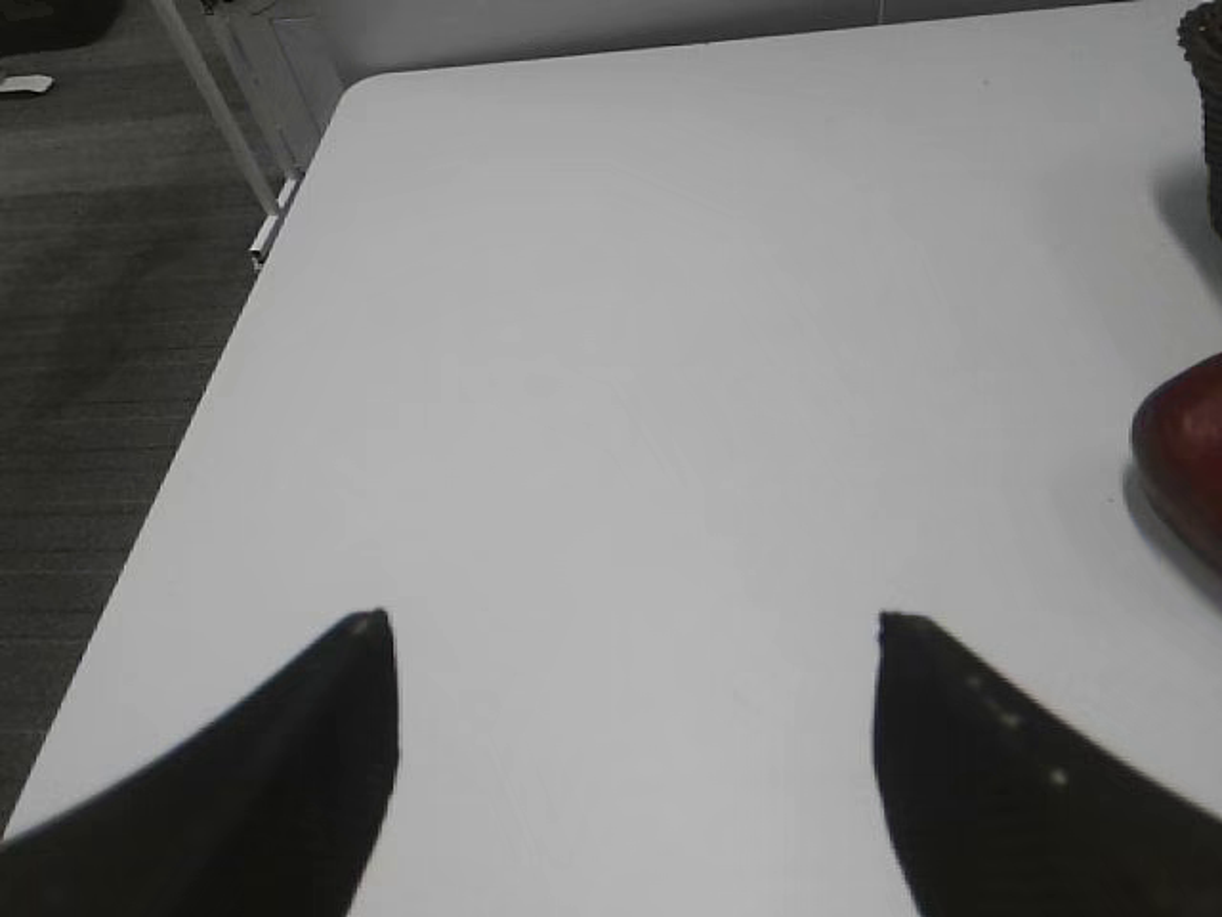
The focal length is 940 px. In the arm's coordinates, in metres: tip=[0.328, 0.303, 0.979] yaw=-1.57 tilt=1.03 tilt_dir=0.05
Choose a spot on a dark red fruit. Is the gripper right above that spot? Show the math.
Dark red fruit: pixel (1184, 449)
Spot straight below the gripper: below the image
Error right in the image ≈ 0.179 m
Error up in the image ≈ 0.149 m
Image right, in the arm's axes = (cos(yaw), sin(yaw)) = (cos(-1.57), sin(-1.57)) = (0.001, -1.000)
Image up, in the arm's axes = (-sin(yaw), cos(yaw)) = (1.000, 0.001)
Move = error right · image right + error up · image up = 0.179 · (0.001, -1.000) + 0.149 · (1.000, 0.001) = (0.149, -0.179) m
Target = tip + move = (0.328, 0.303) + (0.149, -0.179) = (0.477, 0.124) m
Distance to move = √(0.149² + (-0.179)²) = 0.233 m
Lined up (within 0.02 m)? 0.233 ≥ 0.02, so no
